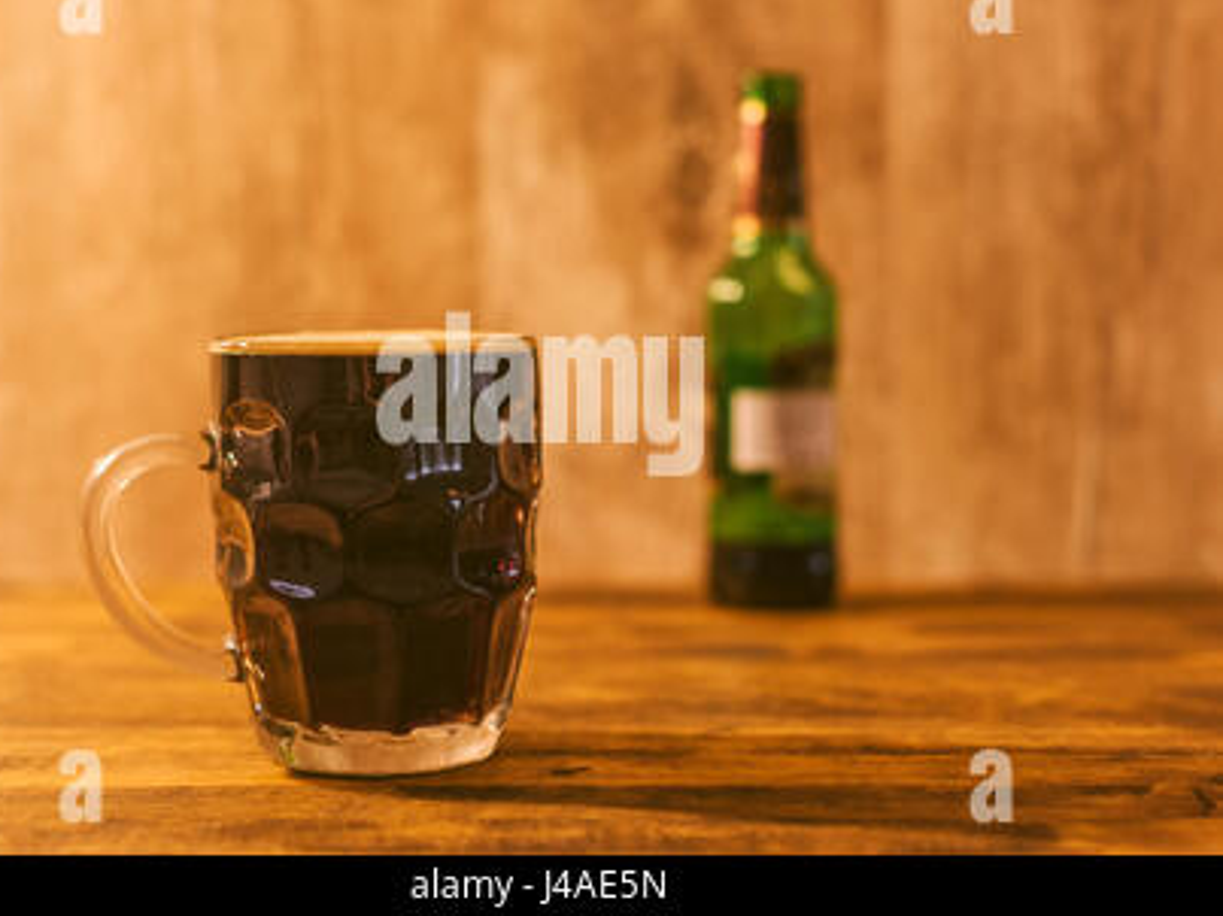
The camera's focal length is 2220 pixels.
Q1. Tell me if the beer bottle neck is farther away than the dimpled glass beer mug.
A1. Yes

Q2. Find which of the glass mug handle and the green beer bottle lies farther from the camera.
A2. The green beer bottle

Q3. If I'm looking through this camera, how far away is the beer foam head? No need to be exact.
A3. 0.66 metres

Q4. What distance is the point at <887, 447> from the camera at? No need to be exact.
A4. 1.10 metres

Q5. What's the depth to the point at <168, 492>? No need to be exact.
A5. 1.12 metres

